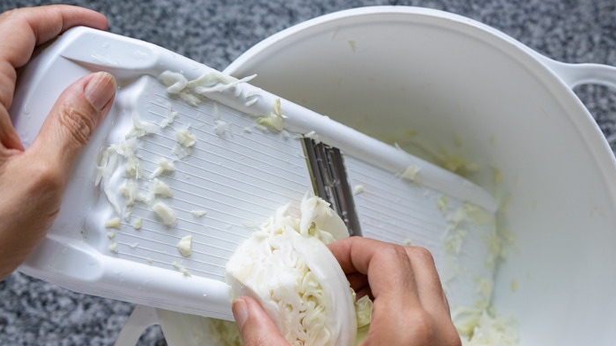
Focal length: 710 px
range to the cabbage piece on mandoline at (300,279) (inches) = 16.3
range to the point at (312,192) (inches) = 18.2
range to the white mandoline slicer at (219,180) (inches) = 16.9
range to the point at (200,90) (inches) = 16.5
range to the point at (55,312) (inches) = 22.1
